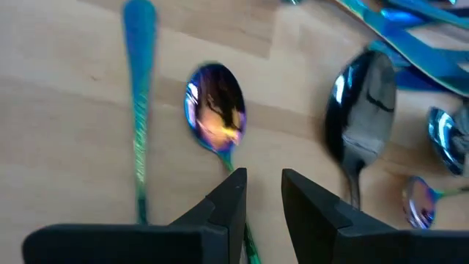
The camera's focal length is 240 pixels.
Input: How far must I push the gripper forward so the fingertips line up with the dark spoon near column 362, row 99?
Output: 34 mm
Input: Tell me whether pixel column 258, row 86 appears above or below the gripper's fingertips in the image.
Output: above
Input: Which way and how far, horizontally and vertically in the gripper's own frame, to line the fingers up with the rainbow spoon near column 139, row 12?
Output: 63 mm to the left and 74 mm up
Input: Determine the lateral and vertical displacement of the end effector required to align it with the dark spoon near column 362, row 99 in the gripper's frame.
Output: 60 mm to the right and 29 mm up
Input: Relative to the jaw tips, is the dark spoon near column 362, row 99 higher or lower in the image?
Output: higher
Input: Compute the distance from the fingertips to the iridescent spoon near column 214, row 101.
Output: 45 mm
